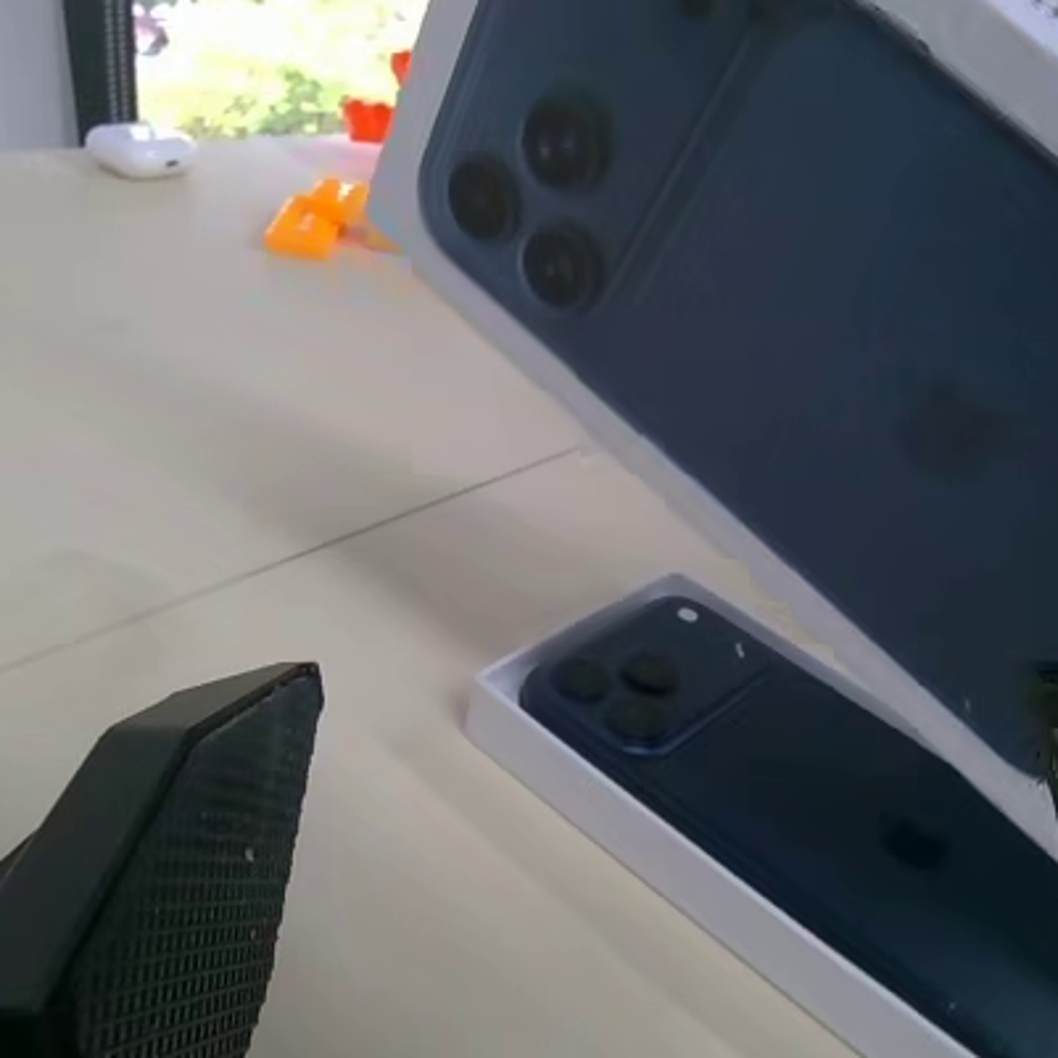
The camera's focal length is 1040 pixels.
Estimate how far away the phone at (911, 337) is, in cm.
15.3
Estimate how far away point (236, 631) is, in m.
0.267
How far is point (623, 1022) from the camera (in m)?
0.203
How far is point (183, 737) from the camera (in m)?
0.074
